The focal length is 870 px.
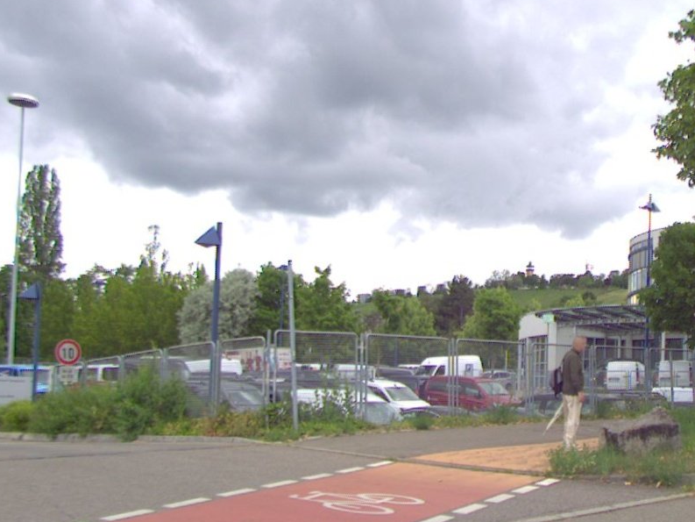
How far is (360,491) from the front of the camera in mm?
8930

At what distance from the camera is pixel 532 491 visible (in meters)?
9.10

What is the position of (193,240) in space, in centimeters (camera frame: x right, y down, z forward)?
(-297, -35, 1773)

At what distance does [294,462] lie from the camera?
36.7 ft

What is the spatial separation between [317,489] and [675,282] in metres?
31.4

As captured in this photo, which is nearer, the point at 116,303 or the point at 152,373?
the point at 152,373

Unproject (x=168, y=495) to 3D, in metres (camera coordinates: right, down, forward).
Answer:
(-1.76, 2.24, 8.76)

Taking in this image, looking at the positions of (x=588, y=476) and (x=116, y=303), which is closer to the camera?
(x=588, y=476)

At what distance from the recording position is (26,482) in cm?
943

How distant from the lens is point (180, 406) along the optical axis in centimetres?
1741

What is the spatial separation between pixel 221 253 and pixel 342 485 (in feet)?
30.5

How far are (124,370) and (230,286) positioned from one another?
1792 inches

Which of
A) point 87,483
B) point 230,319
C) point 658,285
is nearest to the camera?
point 87,483

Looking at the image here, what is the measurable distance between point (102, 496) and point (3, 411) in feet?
58.2

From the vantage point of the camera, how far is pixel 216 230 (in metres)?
17.9

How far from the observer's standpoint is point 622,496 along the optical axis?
8914mm

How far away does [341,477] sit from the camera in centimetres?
995

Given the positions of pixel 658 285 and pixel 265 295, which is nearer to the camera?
pixel 658 285

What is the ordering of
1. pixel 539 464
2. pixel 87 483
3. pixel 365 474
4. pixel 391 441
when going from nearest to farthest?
pixel 87 483, pixel 365 474, pixel 539 464, pixel 391 441

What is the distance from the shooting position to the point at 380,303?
5643cm

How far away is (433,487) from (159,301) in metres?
68.5

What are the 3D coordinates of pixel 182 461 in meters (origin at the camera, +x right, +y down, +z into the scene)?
(-2.09, 2.47, 11.31)

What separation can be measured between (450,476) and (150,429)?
29.6 feet
